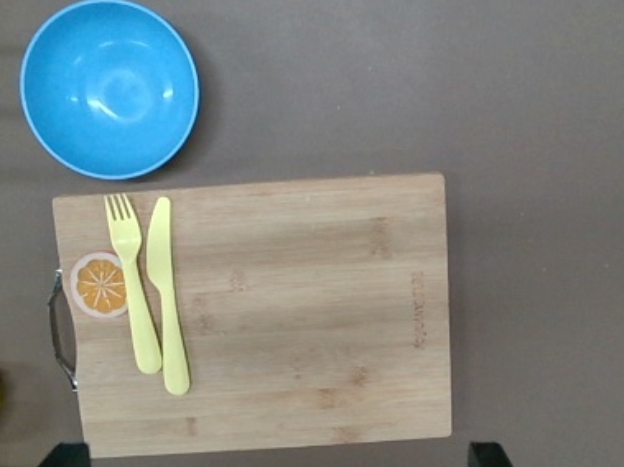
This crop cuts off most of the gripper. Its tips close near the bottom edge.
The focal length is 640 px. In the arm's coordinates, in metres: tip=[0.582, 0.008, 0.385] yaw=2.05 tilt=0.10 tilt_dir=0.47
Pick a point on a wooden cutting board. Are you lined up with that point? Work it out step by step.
Wooden cutting board: at (313, 282)
Spot straight below the gripper: (309, 205)
Gap right in the picture ≈ 0.002 m
Gap up in the picture ≈ -0.065 m
Picture right, in the arm's axes = (cos(yaw), sin(yaw)) = (cos(2.05), sin(2.05)) = (-0.461, 0.887)
Picture up, in the arm's axes = (-sin(yaw), cos(yaw)) = (-0.887, -0.461)
Move = gap right * picture right + gap up * picture up = 0.002 * (-0.461, 0.887) + (-0.065) * (-0.887, -0.461) = (0.057, 0.032) m
New position = tip + move = (0.582, 0.008) + (0.057, 0.032) = (0.639, 0.040) m
Length of the move = sqrt(0.057^2 + 0.032^2) = 0.065 m
Lined up (within 0.02 m)? 0.065 >= 0.02, so no
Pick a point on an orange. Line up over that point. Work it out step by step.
Orange: at (97, 282)
Spot straight below the gripper: (309, 205)
Gap right in the picture ≈ -0.180 m
Gap up in the picture ≈ -0.061 m
Picture right, in the arm's axes = (cos(yaw), sin(yaw)) = (cos(2.05), sin(2.05)) = (-0.461, 0.887)
Picture up, in the arm's axes = (-sin(yaw), cos(yaw)) = (-0.887, -0.461)
Move = gap right * picture right + gap up * picture up = -0.180 * (-0.461, 0.887) + (-0.061) * (-0.887, -0.461) = (0.137, -0.132) m
New position = tip + move = (0.582, 0.008) + (0.137, -0.132) = (0.719, -0.124) m
Length of the move = sqrt(0.137^2 + (-0.132)^2) = 0.190 m
Lined up before moving (within 0.02 m)? 0.190 >= 0.02, so no
